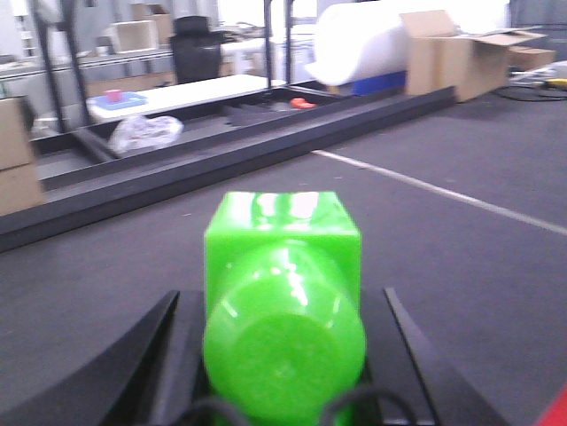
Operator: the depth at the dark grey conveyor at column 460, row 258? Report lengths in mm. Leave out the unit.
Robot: 765
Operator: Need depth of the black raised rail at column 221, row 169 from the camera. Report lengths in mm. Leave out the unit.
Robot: 1137
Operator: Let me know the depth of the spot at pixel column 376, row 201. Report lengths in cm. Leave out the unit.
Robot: 97.1
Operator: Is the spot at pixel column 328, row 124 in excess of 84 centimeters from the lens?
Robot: Yes
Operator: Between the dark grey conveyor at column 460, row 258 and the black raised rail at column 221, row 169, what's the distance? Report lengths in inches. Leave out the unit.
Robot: 24.3
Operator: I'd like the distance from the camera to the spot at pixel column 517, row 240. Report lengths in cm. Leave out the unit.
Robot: 80.2
